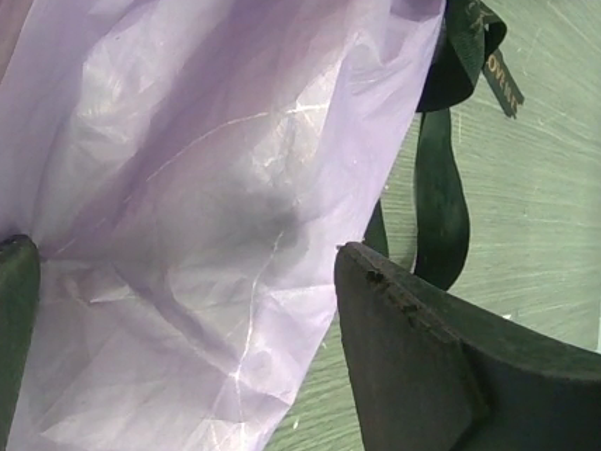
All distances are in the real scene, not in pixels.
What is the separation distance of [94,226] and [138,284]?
0.057ft

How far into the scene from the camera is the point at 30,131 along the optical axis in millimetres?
122

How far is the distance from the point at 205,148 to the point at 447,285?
0.720ft

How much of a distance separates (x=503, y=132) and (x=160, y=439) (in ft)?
1.054

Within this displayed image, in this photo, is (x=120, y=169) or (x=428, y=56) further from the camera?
(x=428, y=56)

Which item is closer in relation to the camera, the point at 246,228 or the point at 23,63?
the point at 23,63

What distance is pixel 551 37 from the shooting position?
46.6cm

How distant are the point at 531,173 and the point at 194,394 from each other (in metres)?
0.367

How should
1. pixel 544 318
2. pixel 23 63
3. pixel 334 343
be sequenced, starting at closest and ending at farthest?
pixel 23 63 < pixel 334 343 < pixel 544 318

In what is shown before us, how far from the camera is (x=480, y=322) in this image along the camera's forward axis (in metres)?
0.099

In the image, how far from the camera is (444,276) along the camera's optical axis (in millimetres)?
328

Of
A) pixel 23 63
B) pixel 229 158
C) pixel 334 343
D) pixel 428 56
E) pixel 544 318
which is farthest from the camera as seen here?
pixel 544 318

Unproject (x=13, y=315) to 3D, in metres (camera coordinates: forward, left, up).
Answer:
(0.121, 0.060, -0.019)

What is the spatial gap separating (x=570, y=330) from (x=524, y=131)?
0.225 metres

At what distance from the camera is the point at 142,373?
144mm

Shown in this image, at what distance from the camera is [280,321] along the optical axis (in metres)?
0.158

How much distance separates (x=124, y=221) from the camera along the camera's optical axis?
13.9 centimetres

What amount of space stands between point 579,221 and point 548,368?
53.8 cm

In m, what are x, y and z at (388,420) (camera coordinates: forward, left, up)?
(0.114, -0.015, -0.035)

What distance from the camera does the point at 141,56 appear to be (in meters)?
0.136

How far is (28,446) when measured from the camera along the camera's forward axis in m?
0.136

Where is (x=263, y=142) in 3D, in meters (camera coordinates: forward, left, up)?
(0.139, 0.009, 0.019)

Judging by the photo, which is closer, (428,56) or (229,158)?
(229,158)
